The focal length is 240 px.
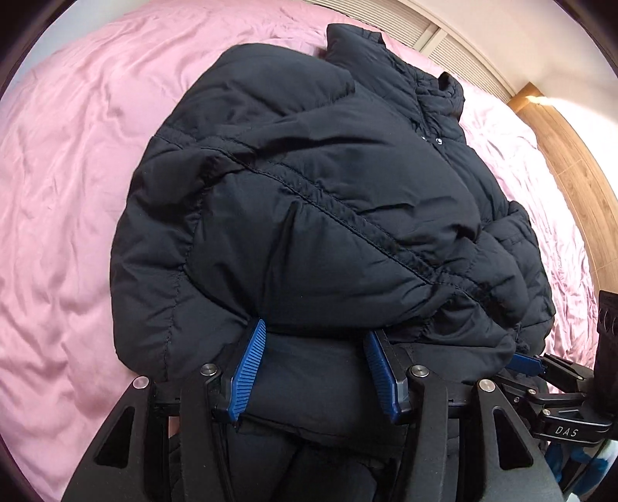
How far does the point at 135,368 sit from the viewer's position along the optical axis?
0.282 feet

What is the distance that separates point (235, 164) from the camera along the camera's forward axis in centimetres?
8.9

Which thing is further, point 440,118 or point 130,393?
point 440,118

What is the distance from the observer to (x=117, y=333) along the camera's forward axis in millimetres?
86

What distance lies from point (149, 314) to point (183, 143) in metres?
0.082

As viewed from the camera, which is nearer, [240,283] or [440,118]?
[240,283]

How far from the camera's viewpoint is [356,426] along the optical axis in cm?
8.3

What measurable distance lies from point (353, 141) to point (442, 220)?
5.6 cm

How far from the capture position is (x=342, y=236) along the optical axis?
9.2 cm

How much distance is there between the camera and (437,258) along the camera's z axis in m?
0.102

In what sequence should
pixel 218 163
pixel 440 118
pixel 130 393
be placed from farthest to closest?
pixel 440 118, pixel 218 163, pixel 130 393

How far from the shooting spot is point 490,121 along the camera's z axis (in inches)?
24.63

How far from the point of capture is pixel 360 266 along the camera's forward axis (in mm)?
93

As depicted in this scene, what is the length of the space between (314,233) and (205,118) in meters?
0.080

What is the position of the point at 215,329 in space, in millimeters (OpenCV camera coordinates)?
(-43, 29, 95)

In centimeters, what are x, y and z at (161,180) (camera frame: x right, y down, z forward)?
(-6.9, -3.8, 8.8)

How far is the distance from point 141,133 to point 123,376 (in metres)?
0.186

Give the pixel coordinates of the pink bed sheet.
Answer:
[69, 185]

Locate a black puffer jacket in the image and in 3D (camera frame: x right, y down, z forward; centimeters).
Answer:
(316, 193), at (0.1, -2.8, 9.3)
